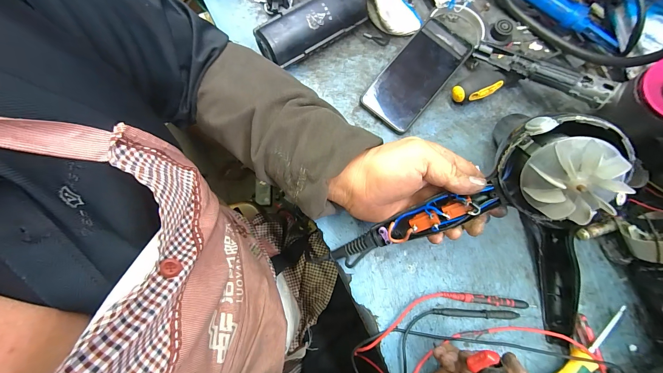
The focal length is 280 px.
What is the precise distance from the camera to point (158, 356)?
0.20m

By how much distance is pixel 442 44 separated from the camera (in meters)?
0.38

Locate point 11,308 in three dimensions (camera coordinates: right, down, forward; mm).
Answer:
(-165, 63, 145)

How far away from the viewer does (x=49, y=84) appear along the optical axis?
162mm

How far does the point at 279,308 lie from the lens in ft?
1.21

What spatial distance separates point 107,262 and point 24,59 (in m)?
0.12

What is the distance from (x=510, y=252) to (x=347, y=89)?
0.29 meters

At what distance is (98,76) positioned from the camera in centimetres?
19.1

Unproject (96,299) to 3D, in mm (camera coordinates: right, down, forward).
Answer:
(-140, 68, 167)

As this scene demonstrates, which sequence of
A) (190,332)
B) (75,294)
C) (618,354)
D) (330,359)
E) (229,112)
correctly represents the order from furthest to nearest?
1. (330,359)
2. (618,354)
3. (229,112)
4. (190,332)
5. (75,294)

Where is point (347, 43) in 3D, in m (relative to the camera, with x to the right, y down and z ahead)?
(0.023, -0.207, 0.405)

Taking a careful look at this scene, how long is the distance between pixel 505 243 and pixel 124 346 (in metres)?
0.38

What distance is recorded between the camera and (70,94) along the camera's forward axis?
0.17m

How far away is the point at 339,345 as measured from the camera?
470 mm

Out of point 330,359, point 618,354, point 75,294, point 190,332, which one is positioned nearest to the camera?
point 75,294

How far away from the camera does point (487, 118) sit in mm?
388

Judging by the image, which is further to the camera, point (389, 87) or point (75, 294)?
point (389, 87)

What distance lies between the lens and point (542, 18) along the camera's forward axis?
1.401ft

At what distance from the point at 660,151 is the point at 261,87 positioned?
0.45m

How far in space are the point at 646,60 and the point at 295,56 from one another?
409 millimetres

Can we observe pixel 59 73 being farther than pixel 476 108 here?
No

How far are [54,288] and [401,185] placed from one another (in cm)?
23.9

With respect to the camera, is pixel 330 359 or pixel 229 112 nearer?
pixel 229 112
